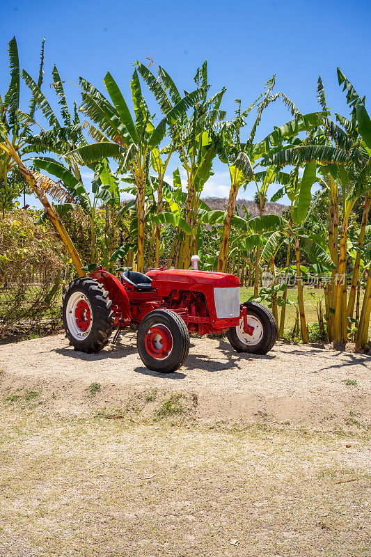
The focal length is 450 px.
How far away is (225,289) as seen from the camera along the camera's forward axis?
6.40m

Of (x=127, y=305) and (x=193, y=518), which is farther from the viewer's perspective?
(x=127, y=305)

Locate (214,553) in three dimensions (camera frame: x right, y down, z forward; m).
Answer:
(0.17, 1.59, 2.62)

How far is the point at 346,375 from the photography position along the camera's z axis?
6.05m

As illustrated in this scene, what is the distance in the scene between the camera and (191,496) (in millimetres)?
3195

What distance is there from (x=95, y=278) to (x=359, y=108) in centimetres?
529

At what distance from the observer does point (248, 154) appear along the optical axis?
8781 mm

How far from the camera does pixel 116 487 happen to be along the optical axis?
3.31m

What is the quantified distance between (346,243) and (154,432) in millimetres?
7027

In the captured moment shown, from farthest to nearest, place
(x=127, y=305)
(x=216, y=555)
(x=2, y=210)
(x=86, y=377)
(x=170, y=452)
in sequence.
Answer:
(x=2, y=210) > (x=127, y=305) > (x=86, y=377) > (x=170, y=452) > (x=216, y=555)

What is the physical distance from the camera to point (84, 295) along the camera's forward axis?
7164 mm

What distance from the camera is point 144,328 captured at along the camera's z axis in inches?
238

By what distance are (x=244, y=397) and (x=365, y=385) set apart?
165 cm

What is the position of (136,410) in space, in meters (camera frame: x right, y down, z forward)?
(-0.52, 1.41, 4.84)

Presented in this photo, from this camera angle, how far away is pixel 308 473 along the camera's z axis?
11.9ft

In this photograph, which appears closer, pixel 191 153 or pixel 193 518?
pixel 193 518

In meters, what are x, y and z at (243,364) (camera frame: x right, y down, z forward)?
(0.84, 1.24, 6.52)

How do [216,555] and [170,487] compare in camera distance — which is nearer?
[216,555]

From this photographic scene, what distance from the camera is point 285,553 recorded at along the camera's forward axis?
103 inches

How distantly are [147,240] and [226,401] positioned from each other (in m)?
13.5

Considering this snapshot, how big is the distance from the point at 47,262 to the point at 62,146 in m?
2.48

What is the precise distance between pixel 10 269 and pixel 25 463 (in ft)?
16.7

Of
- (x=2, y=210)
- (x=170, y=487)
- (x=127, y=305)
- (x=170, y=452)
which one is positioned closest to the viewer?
(x=170, y=487)
